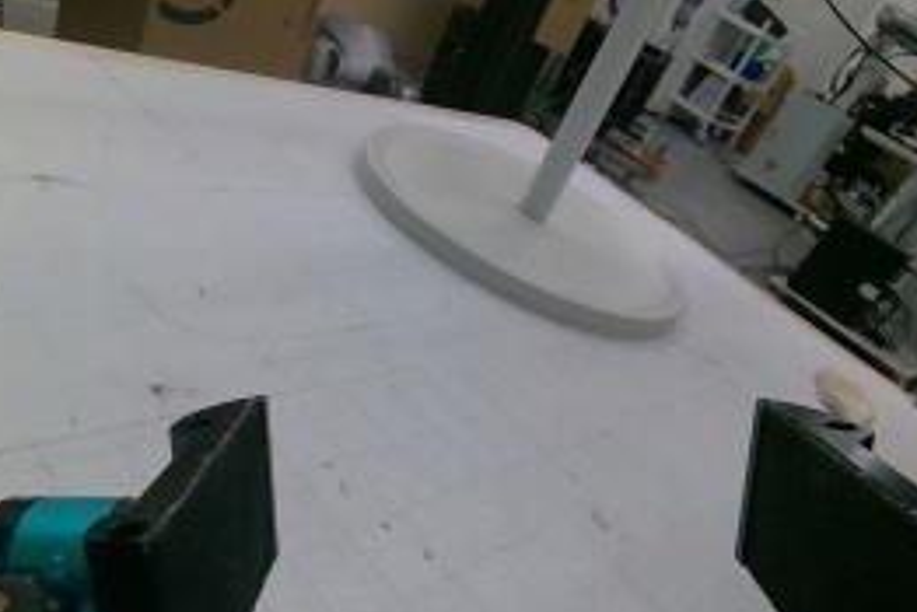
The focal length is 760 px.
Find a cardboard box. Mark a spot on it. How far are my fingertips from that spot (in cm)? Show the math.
Where the fingertips would meet: at (502, 465), depth ≈ 11.4 cm
Cardboard box: at (232, 33), depth ≈ 172.7 cm
Forward = object depth - fingertip depth = 172.7 - 11.4 = 161.3 cm
Right of the fingertips ≈ -47.9 cm
Down from the fingertips ≈ -88.1 cm
Straight-line distance = sqrt(forward^2 + right^2 + down^2) = sqrt(161.3^2 + (-47.9)^2 + (-88.1)^2) = 189.9 cm
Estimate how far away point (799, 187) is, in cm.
412.7
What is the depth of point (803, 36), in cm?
412.9
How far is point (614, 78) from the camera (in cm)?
39.7
